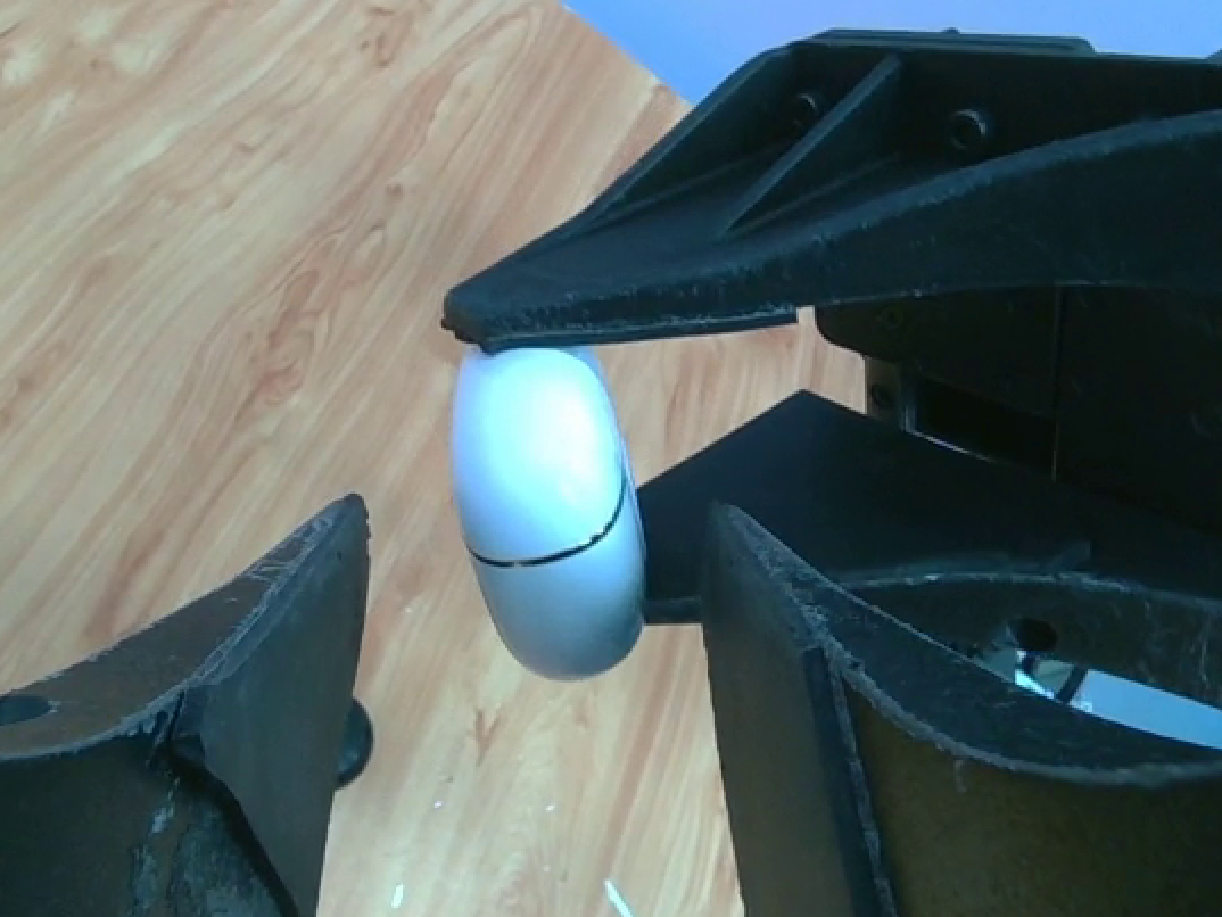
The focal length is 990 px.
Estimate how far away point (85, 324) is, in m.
0.42
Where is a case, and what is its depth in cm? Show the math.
Location: (545, 510)
Endpoints: (516, 350), (582, 678)
Size in the image = √((582 − 516)² + (678 − 350)²) = 335 px
Actual size ≈ 4.4 cm
Distance = focal length × actual size ÷ size in the image = 990 × 4.4 ÷ 335 = 13.0 cm
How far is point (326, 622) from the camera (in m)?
0.12
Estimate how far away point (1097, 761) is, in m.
0.07
